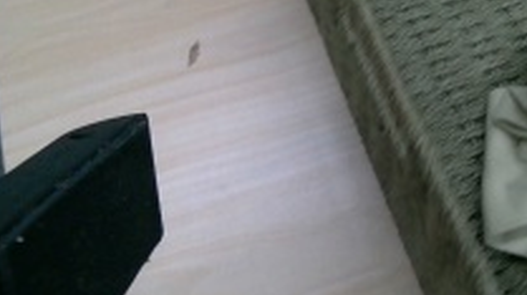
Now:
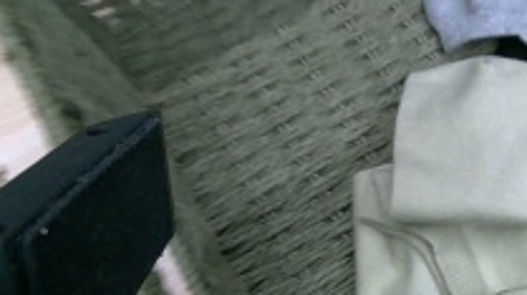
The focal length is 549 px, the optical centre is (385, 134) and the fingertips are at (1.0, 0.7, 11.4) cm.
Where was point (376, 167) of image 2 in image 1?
[512, 86]
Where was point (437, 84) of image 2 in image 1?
out of view
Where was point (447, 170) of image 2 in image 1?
out of view
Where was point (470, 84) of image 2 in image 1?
out of view
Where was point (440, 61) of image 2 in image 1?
out of view
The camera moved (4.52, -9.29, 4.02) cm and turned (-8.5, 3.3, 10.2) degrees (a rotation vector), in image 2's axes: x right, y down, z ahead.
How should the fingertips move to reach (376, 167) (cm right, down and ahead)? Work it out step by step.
Same point in image 1: (512, 86)
Lens distortion: small
Corrected for the turn = (512, 86) rotated by (8.5, -3.3, -10.2) degrees = (464, -16)
Disparity in y = -16 − 167 = -183 px
Pixels from centre = -16 − 134 = -150 px
Depth = (focal length × move down − pixels from centre × move ahead) / disparity = (549 × (-9.29) − (-150) × 4.02) / (-183) = (-5100.21 − (-603)) / (-183) = -4497.21 / (-183) = 24.6 cm
Right of the camera = (x − centre x) × depth / focal length = (376 − 385) × 24.6 / 549 = -0.4 cm
Down from the camera = (y − centre y) × depth / focal length = (167 − 134) × 24.6 / 549 = 1.5 cm
Offset = (right, down, depth) − fingertips = (-0.4, 1.5, 24.6) − (1.0, 0.7, 11.4) = (-1.4, 0.8, 13.2) cm
Would the fingertips close on that exact spot? no
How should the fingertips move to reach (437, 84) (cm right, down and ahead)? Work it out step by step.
Same point in image 1: out of view, so can't triangulate
Estimated depth ≈ 24.9 cm
Right of the camera = (x − centre x) × depth / focal length = (437 − 385) × 24.9 / 549 = 2.4 cm
Down from the camera = (y − centre y) × depth / focal length = (84 − 134) × 24.9 / 549 = -2.3 cm
Offset = (right, down, depth) − fingertips = (2.4, -2.3, 24.9) − (1.0, 0.7, 11.4) = (1.4, -3.0, 13.5) cm
Would the fingertips close on that exact spot? no
